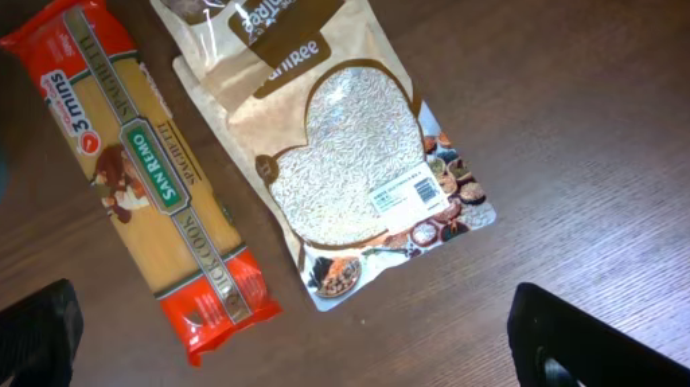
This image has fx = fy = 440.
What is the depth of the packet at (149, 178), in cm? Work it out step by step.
Physical size ≈ 29.8 cm
Endpoints: (47, 7), (239, 328)
Size in pixels = √((239 − 47)² + (328 − 7)²) = 374 px
Distance = focal length × physical size ÷ size in pixels = 440 × 29.8 ÷ 374 = 35.1 cm
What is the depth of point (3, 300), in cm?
39.4
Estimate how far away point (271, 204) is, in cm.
34.3
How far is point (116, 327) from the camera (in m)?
0.382
